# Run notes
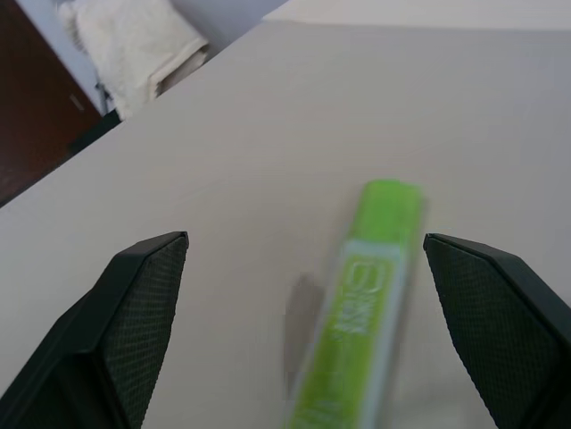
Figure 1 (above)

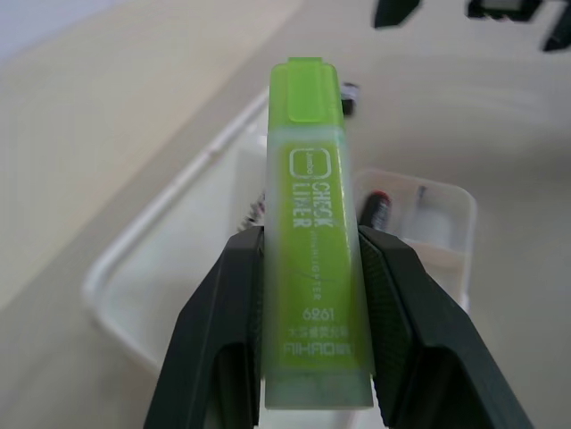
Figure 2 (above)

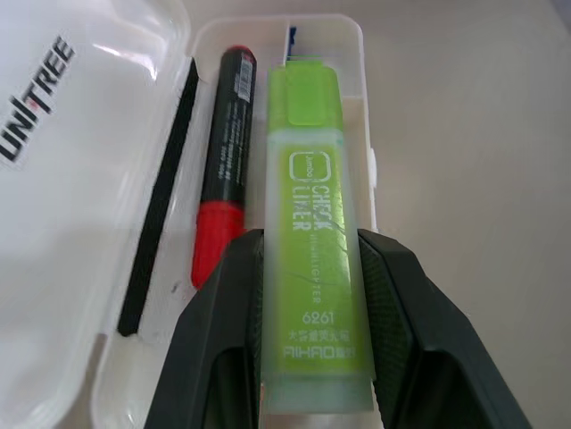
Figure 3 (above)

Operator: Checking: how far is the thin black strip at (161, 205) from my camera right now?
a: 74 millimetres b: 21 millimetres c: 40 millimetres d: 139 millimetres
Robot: d
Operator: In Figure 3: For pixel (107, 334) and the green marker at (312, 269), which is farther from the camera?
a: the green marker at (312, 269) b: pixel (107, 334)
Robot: b
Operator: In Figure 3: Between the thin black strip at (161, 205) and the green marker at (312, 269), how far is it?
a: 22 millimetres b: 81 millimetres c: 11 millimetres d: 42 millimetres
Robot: b
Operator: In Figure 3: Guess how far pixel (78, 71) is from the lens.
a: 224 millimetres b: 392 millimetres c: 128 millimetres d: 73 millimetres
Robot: c
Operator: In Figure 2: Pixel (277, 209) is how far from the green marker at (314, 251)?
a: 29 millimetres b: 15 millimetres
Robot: b
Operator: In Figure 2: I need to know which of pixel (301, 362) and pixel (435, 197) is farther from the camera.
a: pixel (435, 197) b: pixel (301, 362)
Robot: a
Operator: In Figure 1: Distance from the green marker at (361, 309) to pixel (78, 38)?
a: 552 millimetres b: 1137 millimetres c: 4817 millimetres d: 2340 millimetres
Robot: b
